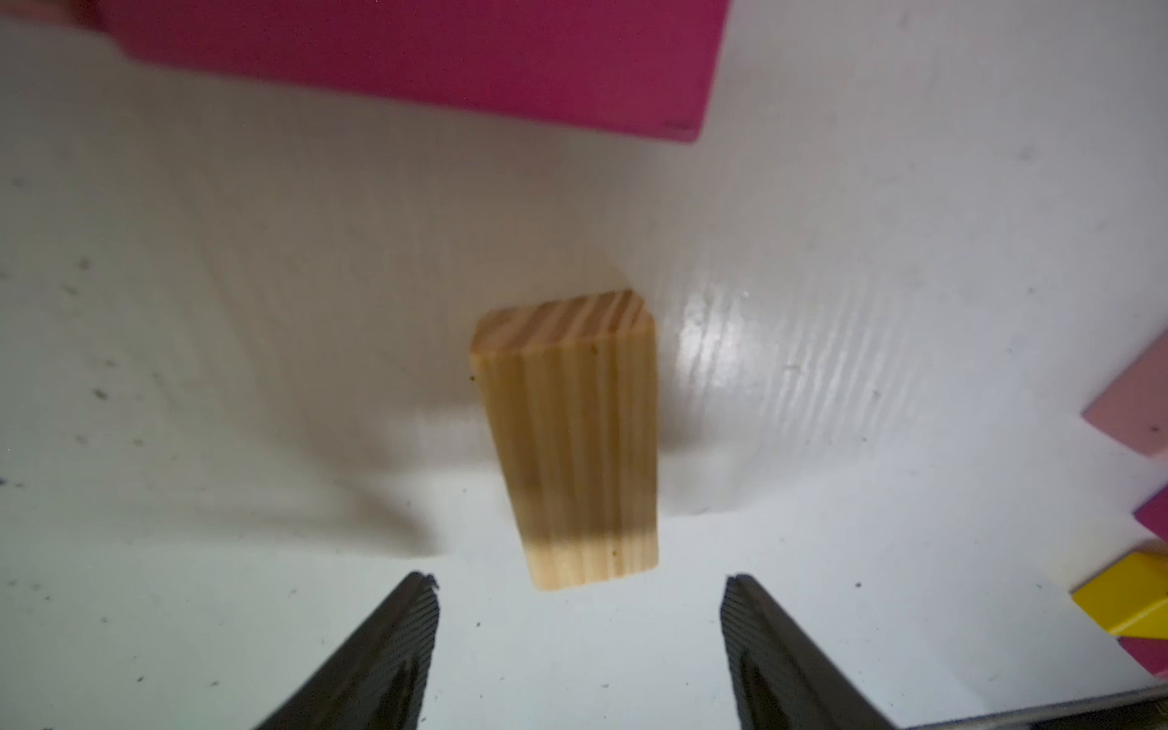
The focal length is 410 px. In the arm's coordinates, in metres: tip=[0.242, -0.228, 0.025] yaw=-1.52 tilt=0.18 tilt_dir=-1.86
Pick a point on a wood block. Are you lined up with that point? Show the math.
Wood block: pixel (561, 358)
Going straight down, the gripper lands at: (574, 542)
Error right in the picture ≈ -0.004 m
Error up in the picture ≈ 0.062 m
Picture right, in the arm's axes = (cos(yaw), sin(yaw)) = (cos(-1.52), sin(-1.52)) = (0.051, -0.999)
Picture up, in the arm's axes = (-sin(yaw), cos(yaw)) = (0.999, 0.051)
Move = error right × picture right + error up × picture up = -0.004 × (0.051, -0.999) + 0.062 × (0.999, 0.051) = (0.062, 0.007) m
New position = tip + move = (0.242, -0.228) + (0.062, 0.007) = (0.304, -0.221) m
Length of the move = √(0.062² + 0.007²) = 0.062 m
Lined up (within 0.02 m)? 0.062 ≥ 0.02, so no
